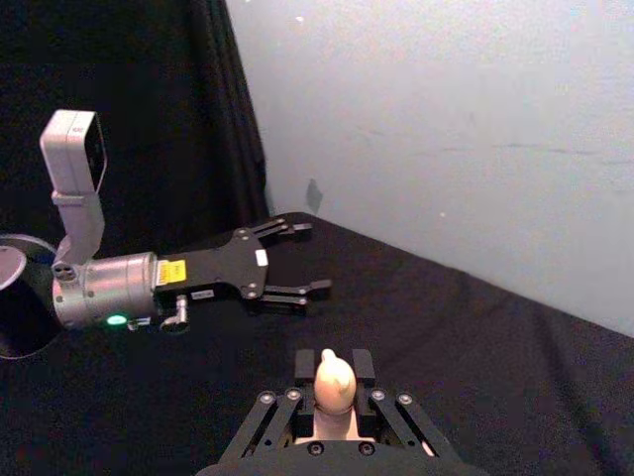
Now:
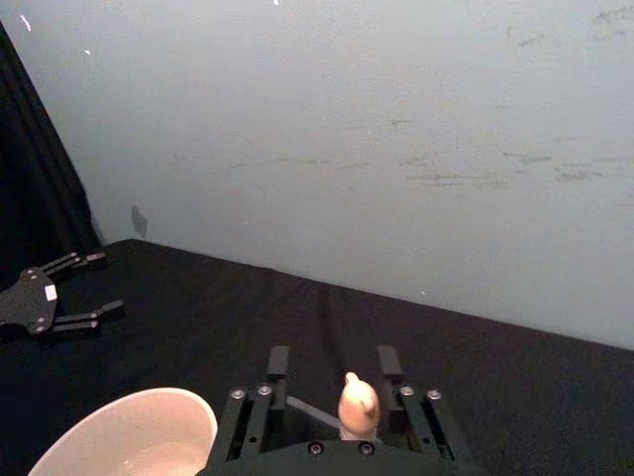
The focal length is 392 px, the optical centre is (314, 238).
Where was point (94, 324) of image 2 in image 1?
[303, 301]
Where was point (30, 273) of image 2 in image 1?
[242, 233]
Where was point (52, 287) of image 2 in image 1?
[262, 252]
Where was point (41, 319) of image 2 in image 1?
[252, 285]
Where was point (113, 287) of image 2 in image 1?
[288, 258]
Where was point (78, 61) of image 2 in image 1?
[287, 30]
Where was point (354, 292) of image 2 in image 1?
[584, 322]
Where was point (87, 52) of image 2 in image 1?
[299, 18]
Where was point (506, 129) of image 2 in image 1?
out of view
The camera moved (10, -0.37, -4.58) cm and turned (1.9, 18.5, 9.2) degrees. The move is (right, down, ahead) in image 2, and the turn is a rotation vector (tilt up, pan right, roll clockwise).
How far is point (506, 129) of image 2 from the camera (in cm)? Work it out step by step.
Match in image 1: out of view, so can't triangulate
Depth ≈ 34.6 cm
